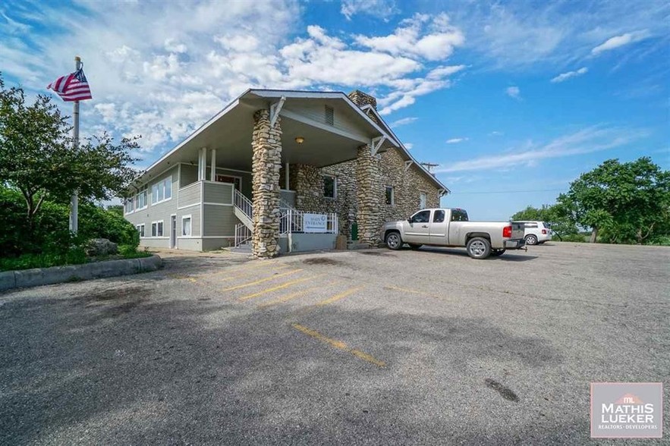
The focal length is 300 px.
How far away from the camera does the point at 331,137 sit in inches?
567

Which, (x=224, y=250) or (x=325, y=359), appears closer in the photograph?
(x=325, y=359)

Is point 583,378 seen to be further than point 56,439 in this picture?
Yes

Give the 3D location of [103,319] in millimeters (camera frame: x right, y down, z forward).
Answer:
(-3358, 1404, 4344)

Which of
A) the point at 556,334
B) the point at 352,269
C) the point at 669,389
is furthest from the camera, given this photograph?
the point at 352,269

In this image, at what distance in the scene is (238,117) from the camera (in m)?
11.5

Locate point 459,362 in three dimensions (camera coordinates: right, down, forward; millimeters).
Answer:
(1326, 1484, 3191)

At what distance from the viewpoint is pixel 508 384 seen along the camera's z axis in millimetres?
2789

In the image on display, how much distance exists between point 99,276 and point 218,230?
7723 mm

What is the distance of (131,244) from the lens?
12.0 m

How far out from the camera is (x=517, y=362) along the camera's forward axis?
10.5 feet

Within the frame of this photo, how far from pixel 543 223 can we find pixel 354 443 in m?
24.0

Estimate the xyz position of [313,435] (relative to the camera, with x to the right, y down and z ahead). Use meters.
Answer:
(-0.15, 1.47, 2.08)

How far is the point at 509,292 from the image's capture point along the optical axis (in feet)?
20.5

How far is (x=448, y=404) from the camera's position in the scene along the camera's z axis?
246cm

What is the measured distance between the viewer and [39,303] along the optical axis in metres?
5.03

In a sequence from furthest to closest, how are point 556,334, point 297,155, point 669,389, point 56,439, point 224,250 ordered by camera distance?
point 297,155, point 224,250, point 556,334, point 669,389, point 56,439

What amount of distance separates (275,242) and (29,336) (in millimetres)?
7352

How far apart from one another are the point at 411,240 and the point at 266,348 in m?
10.5

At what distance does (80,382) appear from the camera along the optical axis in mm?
2734

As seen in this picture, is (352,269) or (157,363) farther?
(352,269)

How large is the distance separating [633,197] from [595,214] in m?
3.14

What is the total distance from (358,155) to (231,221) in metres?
7.42
